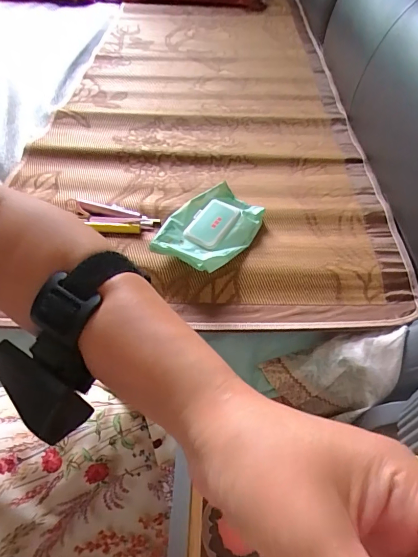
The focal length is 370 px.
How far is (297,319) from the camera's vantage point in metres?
0.54

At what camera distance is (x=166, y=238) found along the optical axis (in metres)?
0.61

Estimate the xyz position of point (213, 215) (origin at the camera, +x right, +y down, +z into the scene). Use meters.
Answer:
(0.007, -0.107, 0.625)

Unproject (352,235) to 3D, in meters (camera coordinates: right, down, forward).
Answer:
(0.250, -0.075, 0.644)

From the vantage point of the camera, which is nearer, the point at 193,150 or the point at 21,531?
the point at 21,531

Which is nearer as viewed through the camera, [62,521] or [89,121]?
[62,521]

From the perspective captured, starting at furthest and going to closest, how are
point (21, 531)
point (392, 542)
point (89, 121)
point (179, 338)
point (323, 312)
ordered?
point (89, 121) > point (323, 312) > point (21, 531) > point (179, 338) > point (392, 542)

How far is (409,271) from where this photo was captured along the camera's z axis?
59.3 centimetres

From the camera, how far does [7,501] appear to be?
1.192 ft

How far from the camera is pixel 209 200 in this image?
0.66 m

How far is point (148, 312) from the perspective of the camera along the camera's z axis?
200 millimetres

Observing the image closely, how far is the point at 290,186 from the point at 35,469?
626mm

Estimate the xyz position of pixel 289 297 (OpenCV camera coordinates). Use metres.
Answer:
(0.125, 0.030, 0.574)

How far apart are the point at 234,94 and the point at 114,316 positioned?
3.172 ft

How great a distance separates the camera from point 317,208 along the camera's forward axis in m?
0.69

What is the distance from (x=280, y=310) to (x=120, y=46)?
1.27m

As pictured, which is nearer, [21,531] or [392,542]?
[392,542]

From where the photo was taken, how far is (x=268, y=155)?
813 mm

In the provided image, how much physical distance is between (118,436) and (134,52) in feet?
3.97

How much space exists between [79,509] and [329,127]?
0.90 meters

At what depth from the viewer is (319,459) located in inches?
5.32

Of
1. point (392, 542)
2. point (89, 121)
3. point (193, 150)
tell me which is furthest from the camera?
point (89, 121)

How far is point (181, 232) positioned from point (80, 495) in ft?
1.29
